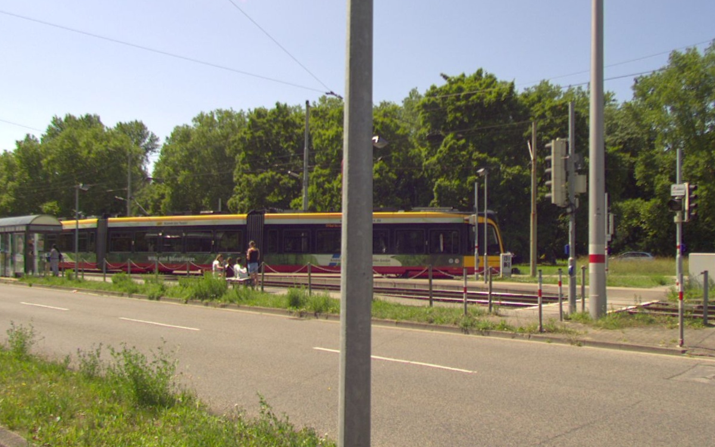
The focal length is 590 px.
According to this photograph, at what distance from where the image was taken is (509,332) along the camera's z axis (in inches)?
433

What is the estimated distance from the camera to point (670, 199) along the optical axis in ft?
60.0

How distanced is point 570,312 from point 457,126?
3622 centimetres

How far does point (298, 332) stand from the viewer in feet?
38.5

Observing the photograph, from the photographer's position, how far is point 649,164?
213 feet

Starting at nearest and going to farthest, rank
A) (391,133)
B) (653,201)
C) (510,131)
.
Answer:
(510,131)
(391,133)
(653,201)

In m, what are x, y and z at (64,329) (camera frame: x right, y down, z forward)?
(-5.66, 2.00, 11.45)

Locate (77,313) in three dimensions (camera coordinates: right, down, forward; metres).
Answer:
(-7.20, 2.24, 15.24)

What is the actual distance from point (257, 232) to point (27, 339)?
21304mm

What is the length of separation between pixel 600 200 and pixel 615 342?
40.2 metres

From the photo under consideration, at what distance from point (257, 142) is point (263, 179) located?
454 centimetres

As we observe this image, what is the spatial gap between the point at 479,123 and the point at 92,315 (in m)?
38.3

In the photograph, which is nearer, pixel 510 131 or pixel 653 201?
pixel 510 131

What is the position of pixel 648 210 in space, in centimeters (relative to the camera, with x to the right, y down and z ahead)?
(3059, -132, 6243)

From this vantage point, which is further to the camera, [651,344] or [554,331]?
[554,331]

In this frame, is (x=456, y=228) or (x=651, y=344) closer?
(x=651, y=344)

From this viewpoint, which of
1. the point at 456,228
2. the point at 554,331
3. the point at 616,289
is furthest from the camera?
the point at 456,228

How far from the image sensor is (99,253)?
120 feet

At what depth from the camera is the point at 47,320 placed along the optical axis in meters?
13.3

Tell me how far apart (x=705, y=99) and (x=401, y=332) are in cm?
6114

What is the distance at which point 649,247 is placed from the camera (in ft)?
207

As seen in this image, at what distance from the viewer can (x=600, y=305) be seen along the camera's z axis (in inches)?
646

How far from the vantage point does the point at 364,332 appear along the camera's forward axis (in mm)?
12002
